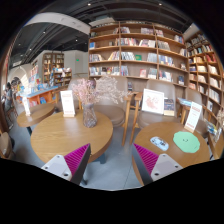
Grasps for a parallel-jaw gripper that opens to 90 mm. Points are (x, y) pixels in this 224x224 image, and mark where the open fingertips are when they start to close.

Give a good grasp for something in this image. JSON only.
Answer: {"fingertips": [[156, 146], [163, 139]]}

